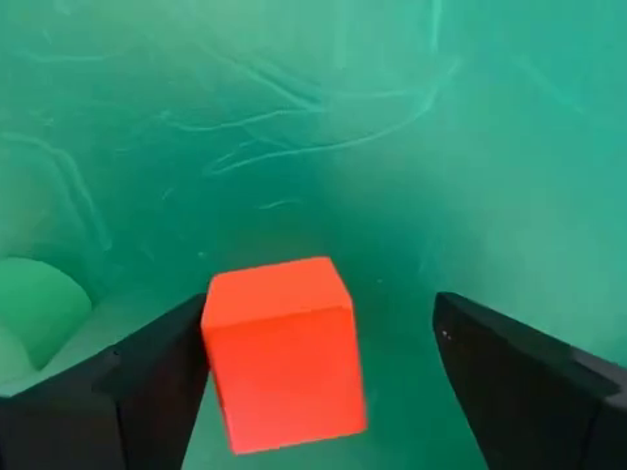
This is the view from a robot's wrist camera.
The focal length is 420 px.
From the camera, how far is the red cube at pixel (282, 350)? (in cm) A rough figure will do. 8 cm
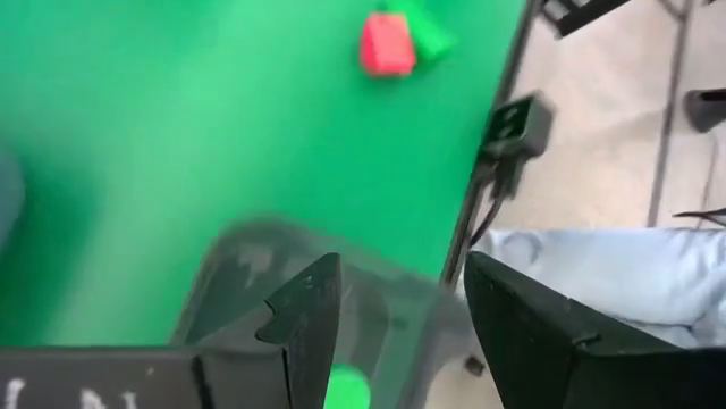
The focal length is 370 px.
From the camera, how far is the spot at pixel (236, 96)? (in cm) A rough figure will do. 24 cm
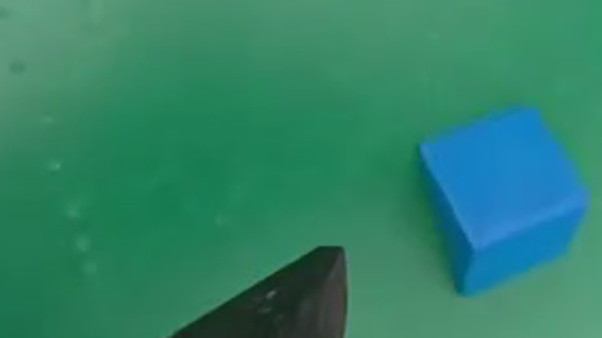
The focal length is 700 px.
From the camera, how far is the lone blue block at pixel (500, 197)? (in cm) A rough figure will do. 15 cm
